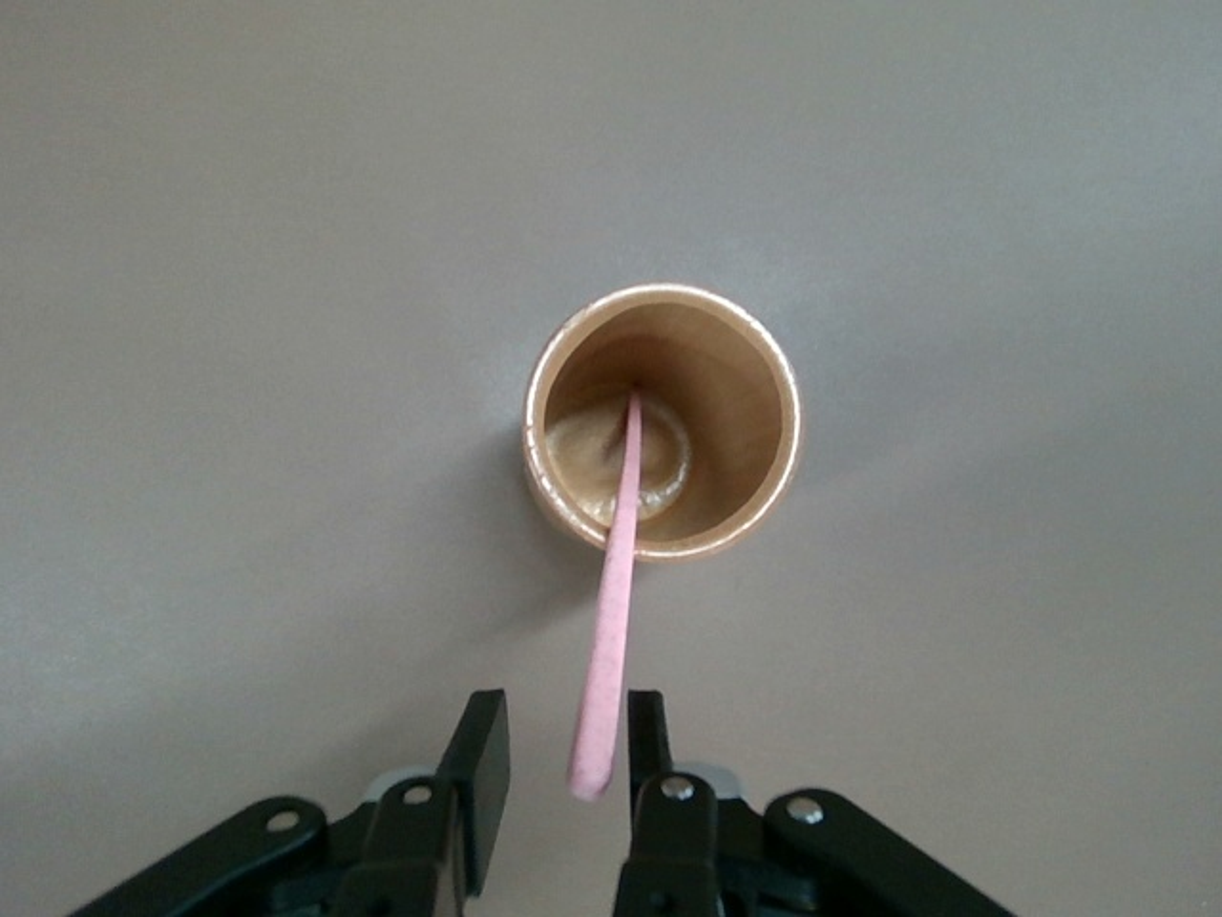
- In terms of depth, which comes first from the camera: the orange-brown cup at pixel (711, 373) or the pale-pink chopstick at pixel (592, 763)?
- the pale-pink chopstick
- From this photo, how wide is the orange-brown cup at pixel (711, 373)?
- approximately 7.9 cm
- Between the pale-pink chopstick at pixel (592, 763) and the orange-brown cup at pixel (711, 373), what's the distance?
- approximately 15.5 cm
